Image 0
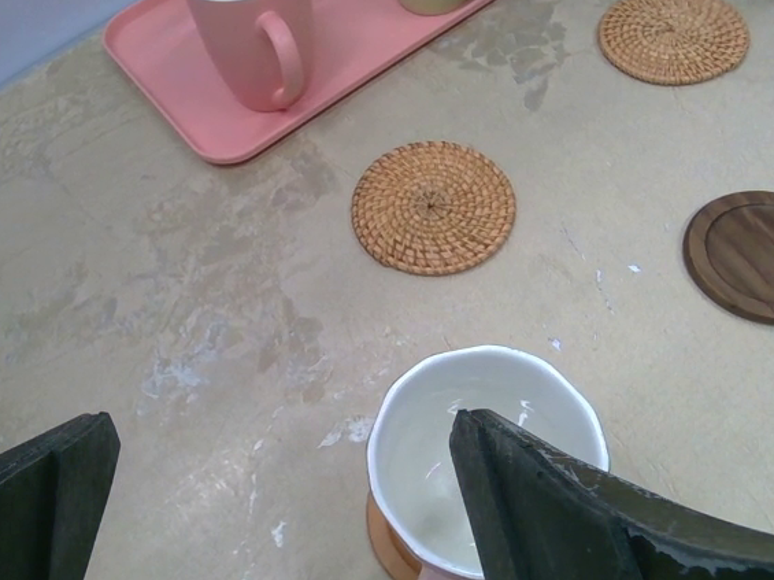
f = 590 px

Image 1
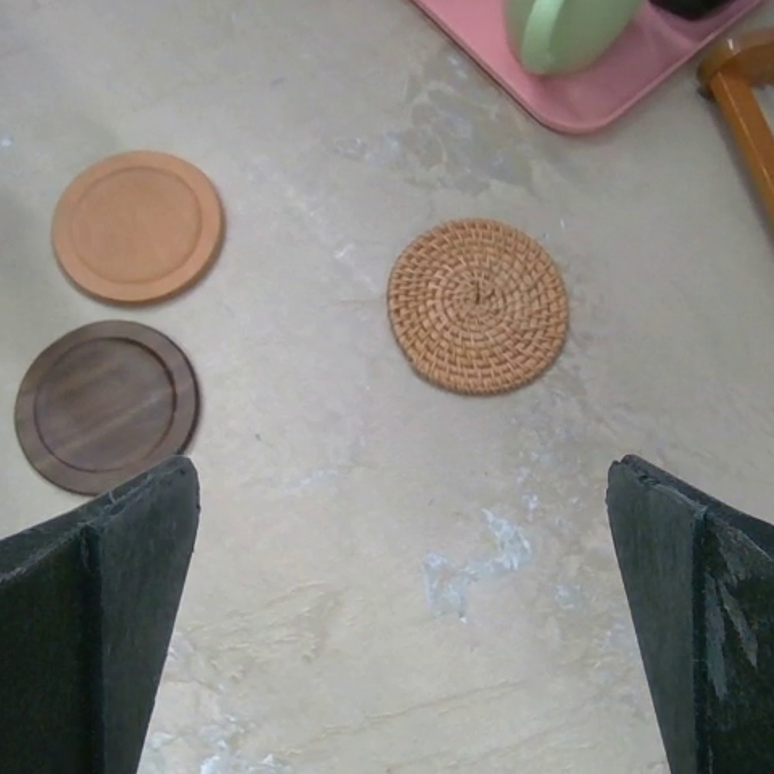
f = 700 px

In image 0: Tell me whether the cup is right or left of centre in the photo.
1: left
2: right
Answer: 1
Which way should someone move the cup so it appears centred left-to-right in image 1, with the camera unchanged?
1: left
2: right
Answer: 1
